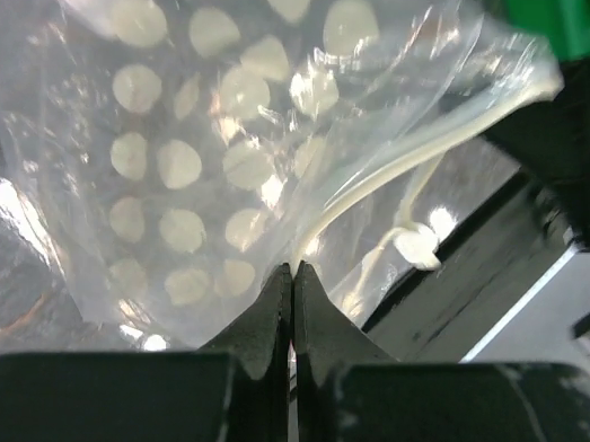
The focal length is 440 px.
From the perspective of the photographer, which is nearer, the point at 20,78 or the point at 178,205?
the point at 20,78

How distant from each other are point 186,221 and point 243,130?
0.256 feet

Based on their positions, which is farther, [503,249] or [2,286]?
[503,249]

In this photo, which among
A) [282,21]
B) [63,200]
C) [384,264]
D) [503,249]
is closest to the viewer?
[63,200]

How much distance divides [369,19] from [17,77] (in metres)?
0.25

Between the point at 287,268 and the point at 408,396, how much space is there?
11.1cm

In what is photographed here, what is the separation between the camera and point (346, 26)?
13.24 inches

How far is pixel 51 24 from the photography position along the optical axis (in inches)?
9.96

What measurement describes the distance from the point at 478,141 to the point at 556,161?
18.8cm

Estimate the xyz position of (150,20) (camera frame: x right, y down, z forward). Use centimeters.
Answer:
(-9.1, -12.6, 27.6)

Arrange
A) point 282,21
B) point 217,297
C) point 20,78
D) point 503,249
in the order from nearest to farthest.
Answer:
point 20,78
point 282,21
point 217,297
point 503,249

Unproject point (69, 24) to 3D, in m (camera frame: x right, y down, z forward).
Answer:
(-0.132, -0.115, 0.258)

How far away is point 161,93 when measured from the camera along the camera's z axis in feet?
0.96

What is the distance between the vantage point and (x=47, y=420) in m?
0.03

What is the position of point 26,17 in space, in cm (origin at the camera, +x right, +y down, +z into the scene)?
(-15.1, -11.4, 24.7)

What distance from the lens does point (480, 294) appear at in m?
0.46

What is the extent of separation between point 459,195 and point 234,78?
0.24 m

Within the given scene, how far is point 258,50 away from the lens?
0.31 m

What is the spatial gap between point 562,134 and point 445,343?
276 millimetres

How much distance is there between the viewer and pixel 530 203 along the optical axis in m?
0.46

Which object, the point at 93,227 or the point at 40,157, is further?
the point at 93,227

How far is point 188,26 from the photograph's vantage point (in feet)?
0.94

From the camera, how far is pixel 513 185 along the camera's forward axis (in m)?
0.45
